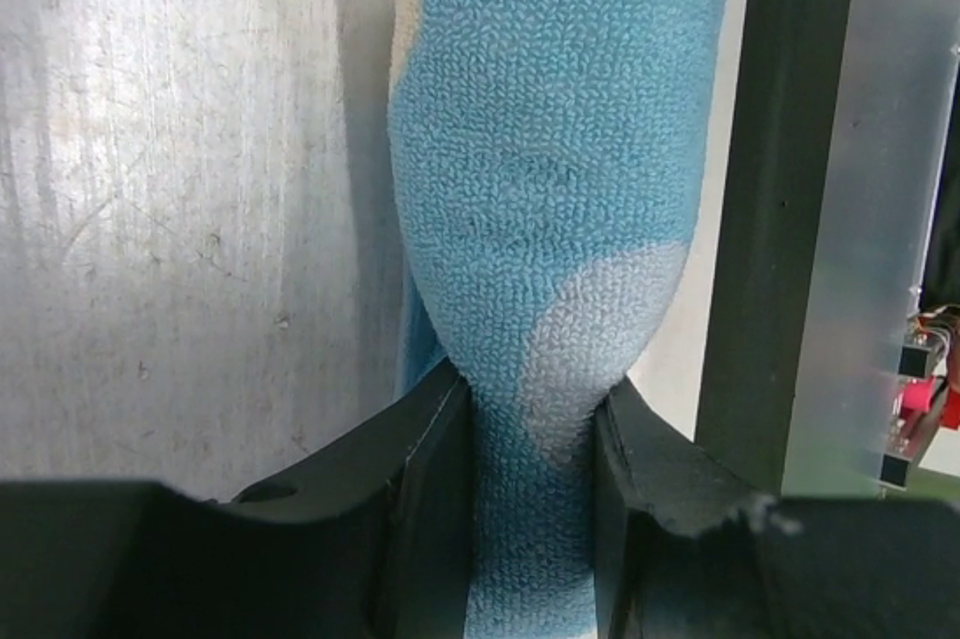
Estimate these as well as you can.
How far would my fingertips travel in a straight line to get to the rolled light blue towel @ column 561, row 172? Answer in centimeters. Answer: 5.6 cm
